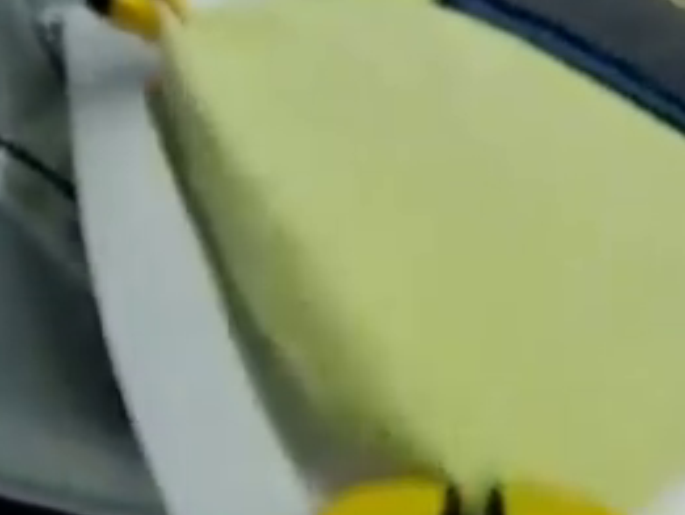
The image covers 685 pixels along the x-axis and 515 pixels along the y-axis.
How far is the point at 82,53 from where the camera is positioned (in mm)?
388

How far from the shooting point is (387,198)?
0.21 meters

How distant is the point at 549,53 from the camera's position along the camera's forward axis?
0.28m

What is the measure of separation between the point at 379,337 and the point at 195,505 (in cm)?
7.8

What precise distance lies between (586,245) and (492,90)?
0.11 m

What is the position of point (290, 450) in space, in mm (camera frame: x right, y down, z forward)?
(-18, 58, 162)

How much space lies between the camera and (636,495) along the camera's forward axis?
12.7cm

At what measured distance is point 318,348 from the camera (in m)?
0.17

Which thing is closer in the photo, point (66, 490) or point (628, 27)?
point (66, 490)

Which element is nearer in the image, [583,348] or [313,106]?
[583,348]

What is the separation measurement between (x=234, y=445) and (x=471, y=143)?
0.513 ft

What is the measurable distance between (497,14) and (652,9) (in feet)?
0.36

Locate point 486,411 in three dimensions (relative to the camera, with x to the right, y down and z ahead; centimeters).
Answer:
(3.7, 4.1, 13.8)

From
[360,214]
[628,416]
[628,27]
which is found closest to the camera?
[628,416]

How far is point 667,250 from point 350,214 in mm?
120

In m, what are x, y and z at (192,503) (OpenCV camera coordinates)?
(-0.049, 0.075, 0.155)

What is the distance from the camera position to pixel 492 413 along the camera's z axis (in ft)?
0.45

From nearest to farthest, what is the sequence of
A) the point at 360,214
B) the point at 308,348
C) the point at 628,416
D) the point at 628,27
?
the point at 628,416, the point at 308,348, the point at 360,214, the point at 628,27

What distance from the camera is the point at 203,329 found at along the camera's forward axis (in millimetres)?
197

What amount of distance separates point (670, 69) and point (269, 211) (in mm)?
222

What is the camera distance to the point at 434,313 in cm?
16.6

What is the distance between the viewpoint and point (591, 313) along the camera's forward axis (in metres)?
0.16

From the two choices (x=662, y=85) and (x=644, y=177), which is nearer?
(x=644, y=177)
